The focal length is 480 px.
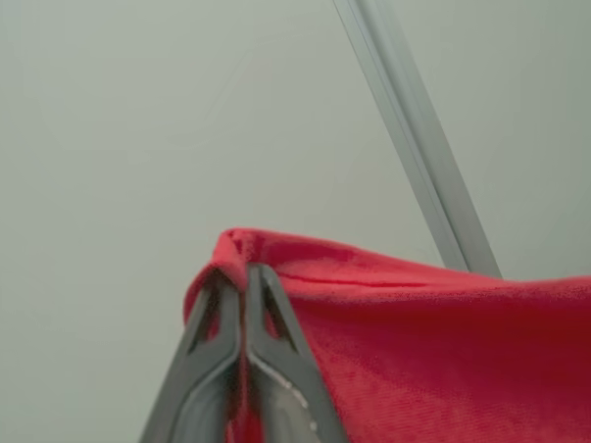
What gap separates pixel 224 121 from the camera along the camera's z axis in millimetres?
617

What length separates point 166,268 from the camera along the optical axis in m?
0.580

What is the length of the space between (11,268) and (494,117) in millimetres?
658

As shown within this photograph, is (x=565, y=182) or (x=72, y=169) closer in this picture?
(x=72, y=169)

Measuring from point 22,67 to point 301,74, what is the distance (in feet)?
1.151

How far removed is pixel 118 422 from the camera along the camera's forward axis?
1.787ft

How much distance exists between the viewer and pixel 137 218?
58.0 cm

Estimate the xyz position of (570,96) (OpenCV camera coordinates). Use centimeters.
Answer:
(38.8, -17.6, 71.6)

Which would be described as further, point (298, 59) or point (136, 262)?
point (298, 59)

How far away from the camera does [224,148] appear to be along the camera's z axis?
0.613 meters

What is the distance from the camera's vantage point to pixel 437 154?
668 millimetres

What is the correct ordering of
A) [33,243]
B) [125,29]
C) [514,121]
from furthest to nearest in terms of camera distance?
[514,121]
[125,29]
[33,243]

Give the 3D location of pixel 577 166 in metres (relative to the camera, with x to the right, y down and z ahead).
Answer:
(0.394, -0.077, 0.708)

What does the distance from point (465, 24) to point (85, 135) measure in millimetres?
531

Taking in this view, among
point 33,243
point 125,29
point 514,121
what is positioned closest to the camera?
point 33,243

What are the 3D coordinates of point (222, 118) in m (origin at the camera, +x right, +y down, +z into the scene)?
(-0.092, -0.132, 0.617)

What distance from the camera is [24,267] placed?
0.545 metres

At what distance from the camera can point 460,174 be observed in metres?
0.673

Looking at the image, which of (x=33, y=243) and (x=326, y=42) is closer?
(x=33, y=243)

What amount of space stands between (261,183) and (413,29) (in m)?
0.300

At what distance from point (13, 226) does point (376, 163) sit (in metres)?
0.463

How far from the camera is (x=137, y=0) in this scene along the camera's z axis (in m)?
0.610

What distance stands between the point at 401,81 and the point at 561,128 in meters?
0.241
